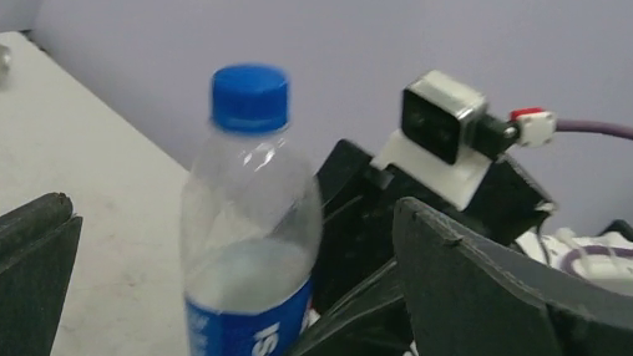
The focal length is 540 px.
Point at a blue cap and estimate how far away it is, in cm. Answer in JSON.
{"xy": [251, 85], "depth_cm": 19.5}
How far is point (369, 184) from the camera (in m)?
0.315
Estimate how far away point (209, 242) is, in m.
0.211
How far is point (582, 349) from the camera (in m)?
0.063
